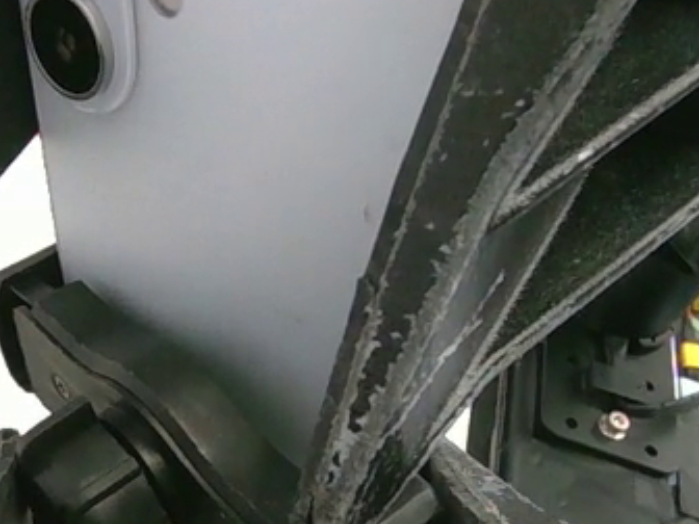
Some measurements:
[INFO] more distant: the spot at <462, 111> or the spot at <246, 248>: The spot at <246, 248>
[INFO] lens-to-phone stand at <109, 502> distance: 4.1 inches
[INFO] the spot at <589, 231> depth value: 4.6 inches
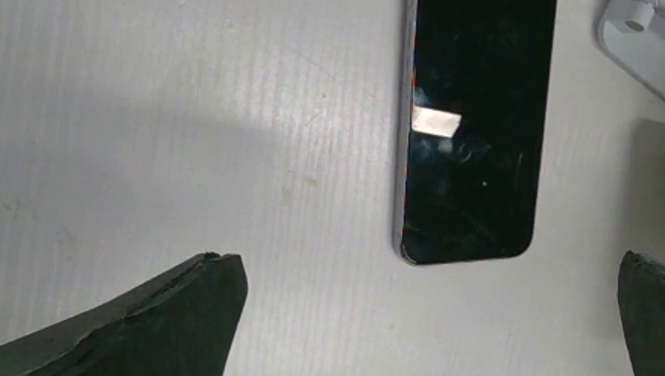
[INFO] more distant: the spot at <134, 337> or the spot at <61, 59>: The spot at <61, 59>
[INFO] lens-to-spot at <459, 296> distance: 11.9 inches
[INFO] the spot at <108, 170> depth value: 9.6 inches
